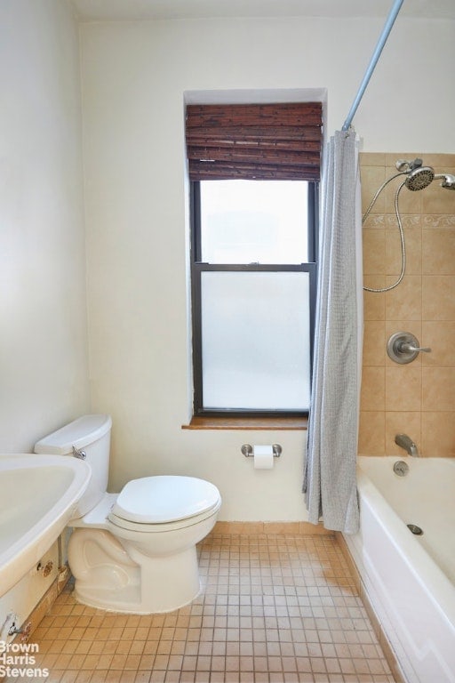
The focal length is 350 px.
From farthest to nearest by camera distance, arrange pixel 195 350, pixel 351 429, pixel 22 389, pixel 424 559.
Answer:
1. pixel 195 350
2. pixel 351 429
3. pixel 22 389
4. pixel 424 559

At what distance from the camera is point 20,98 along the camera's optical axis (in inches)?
51.4

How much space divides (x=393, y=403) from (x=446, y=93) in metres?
1.58

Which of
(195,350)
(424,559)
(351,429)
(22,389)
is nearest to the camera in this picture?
(424,559)

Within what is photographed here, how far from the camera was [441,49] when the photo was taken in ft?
5.77

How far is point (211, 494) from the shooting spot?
1.46 metres

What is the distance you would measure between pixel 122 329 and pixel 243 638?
1.43m

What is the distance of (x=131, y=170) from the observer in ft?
5.94

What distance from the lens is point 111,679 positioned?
1.16 meters

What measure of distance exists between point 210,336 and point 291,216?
0.83 meters

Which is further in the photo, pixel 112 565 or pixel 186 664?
pixel 112 565

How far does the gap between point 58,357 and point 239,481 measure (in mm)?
1105

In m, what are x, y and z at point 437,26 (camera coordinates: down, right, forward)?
(-1.58, 1.05, 1.76)

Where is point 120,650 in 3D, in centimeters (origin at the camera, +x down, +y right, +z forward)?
(110, -38, 125)

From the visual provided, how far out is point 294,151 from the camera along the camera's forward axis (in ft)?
6.25

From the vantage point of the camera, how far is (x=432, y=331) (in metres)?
1.82

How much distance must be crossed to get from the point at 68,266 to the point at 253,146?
1.16 m

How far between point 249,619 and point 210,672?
0.83 ft

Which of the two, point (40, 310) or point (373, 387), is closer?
point (40, 310)

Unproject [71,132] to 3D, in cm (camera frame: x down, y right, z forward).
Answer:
(-100, -75, 169)

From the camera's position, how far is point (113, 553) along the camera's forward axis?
148 centimetres

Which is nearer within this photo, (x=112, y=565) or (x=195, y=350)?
(x=112, y=565)

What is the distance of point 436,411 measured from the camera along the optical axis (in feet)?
6.03
